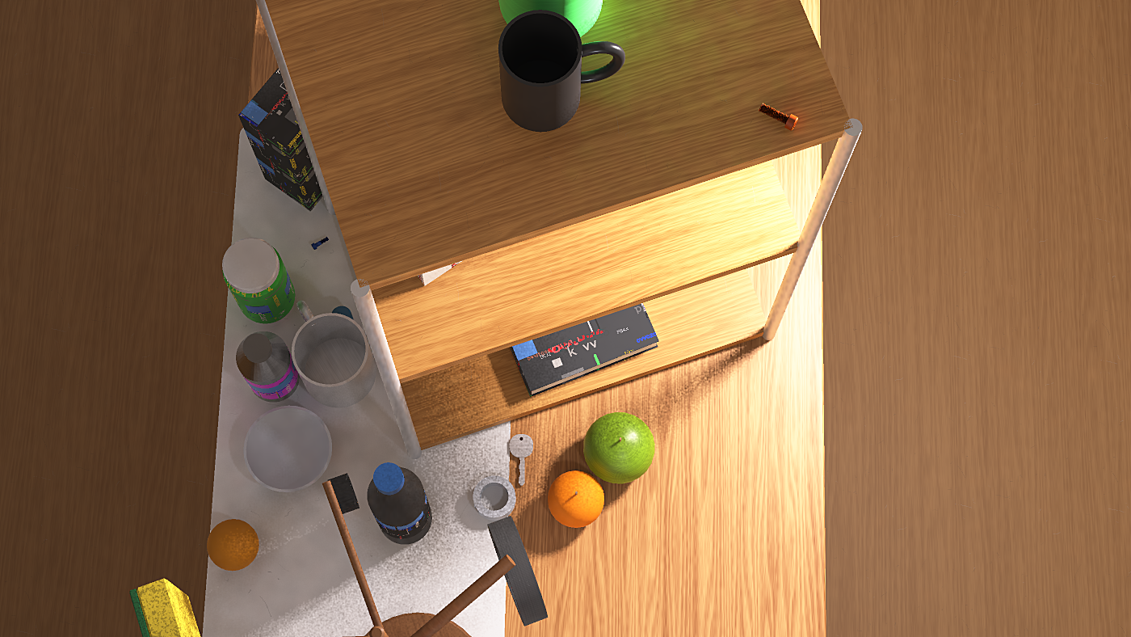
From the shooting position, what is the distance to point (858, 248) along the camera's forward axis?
10.165 feet

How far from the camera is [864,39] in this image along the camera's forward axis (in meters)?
3.20

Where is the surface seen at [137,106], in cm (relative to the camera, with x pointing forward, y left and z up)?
(316.0, 72.5, 35.9)

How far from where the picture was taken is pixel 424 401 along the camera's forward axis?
6.945 feet

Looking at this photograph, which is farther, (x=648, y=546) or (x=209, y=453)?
(x=209, y=453)

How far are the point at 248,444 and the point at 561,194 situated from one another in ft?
2.31

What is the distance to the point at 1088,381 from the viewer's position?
303.7 cm

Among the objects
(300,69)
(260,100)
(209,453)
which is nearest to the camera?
(300,69)

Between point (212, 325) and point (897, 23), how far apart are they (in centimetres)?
127.1

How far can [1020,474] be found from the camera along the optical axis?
2993 mm

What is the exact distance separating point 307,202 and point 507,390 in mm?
322

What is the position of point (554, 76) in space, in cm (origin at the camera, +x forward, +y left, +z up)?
(155.9, 0.9, 20.2)

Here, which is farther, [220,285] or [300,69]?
[220,285]

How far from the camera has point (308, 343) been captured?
6.925 ft

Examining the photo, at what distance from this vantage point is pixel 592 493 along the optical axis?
2.05 meters

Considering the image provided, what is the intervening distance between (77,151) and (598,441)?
1.44m

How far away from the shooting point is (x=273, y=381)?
80.80 inches

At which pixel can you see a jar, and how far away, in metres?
[258,280], 2.037 metres
